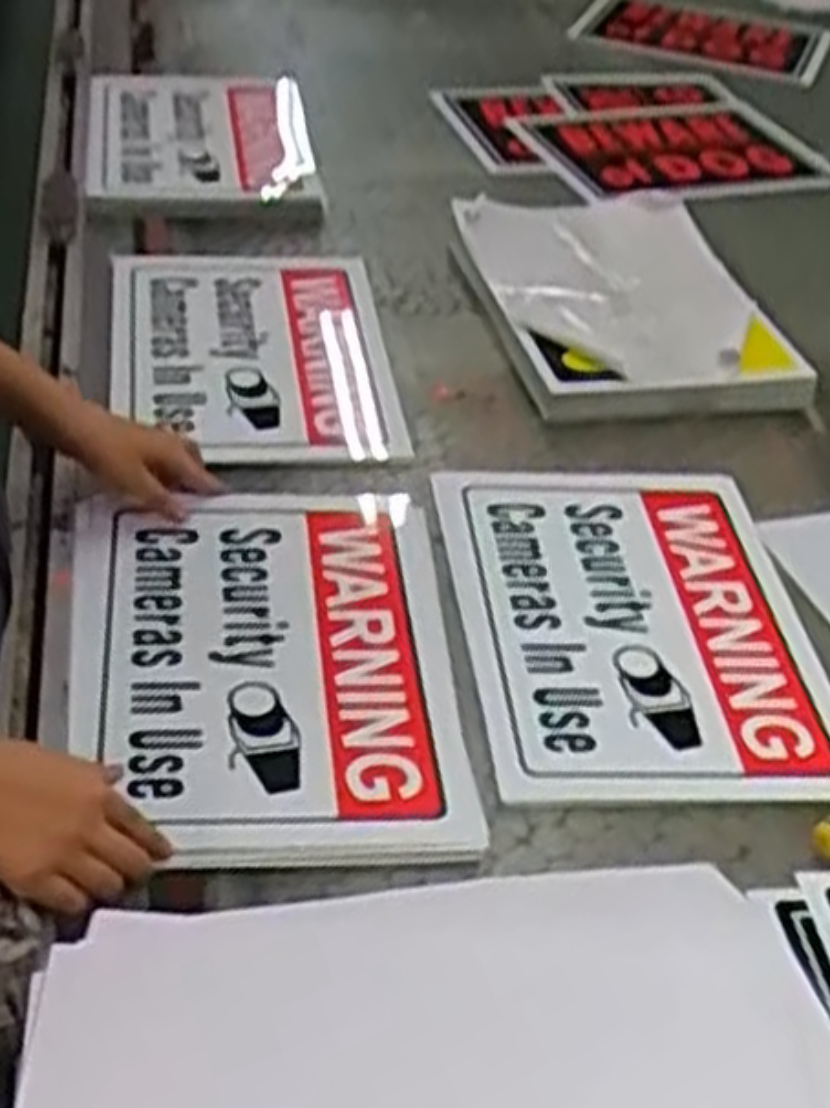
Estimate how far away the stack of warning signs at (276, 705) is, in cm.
96.9
